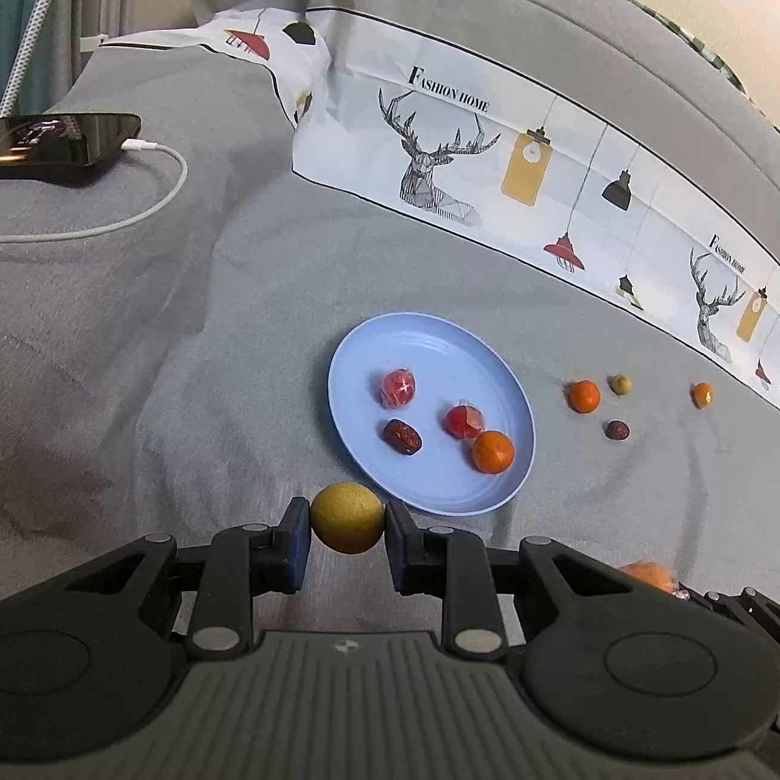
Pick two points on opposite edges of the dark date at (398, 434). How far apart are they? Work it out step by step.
Actual size ≈ 3.4 cm
Opposite edges: (385, 424), (418, 450)
Apparent size = sqrt((418 - 385)^2 + (450 - 424)^2) = 42 px
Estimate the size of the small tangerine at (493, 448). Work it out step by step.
Actual size ≈ 3.7 cm
Opposite edges: (493, 431), (493, 474)
Apparent size = 474 - 431 = 43 px
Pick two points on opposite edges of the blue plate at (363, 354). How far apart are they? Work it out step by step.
Actual size ≈ 19.7 cm
Opposite edges: (345, 336), (518, 493)
Apparent size = sqrt((518 - 345)^2 + (493 - 336)^2) = 234 px
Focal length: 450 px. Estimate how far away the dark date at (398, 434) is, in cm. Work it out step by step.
Distance = focal length * actual size / apparent size = 450 * 3.4 / 42 = 36.4 cm
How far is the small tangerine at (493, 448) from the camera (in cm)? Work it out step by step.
Distance = focal length * actual size / apparent size = 450 * 3.7 / 43 = 38.7 cm
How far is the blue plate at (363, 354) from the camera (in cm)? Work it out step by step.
Distance = focal length * actual size / apparent size = 450 * 19.7 / 234 = 37.9 cm
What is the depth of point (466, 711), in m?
0.04
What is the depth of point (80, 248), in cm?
19.9
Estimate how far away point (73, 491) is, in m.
0.21
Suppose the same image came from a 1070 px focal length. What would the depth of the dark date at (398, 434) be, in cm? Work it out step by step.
Distance = focal length * actual size / apparent size = 1070 * 3.4 / 42 = 86.6 cm
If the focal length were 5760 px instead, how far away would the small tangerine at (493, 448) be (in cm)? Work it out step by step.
Distance = focal length * actual size / apparent size = 5760 * 3.7 / 43 = 495.6 cm
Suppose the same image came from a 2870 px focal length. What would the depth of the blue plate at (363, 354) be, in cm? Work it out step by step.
Distance = focal length * actual size / apparent size = 2870 * 19.7 / 234 = 241.6 cm
